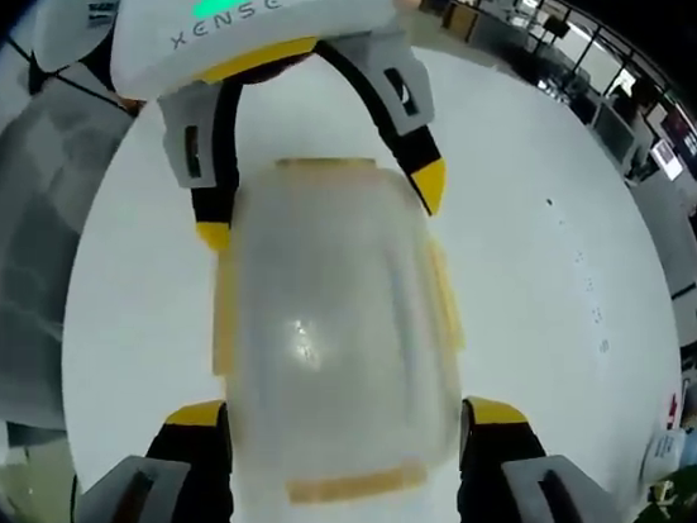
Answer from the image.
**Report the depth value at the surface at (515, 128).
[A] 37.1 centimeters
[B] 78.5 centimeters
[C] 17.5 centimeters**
[A]

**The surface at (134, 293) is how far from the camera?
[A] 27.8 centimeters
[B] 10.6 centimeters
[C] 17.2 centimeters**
[C]

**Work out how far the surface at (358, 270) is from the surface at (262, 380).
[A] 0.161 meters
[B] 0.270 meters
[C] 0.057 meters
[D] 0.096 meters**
[D]

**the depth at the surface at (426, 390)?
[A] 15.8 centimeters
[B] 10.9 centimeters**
[A]

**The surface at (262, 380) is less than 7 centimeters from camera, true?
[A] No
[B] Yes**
[A]

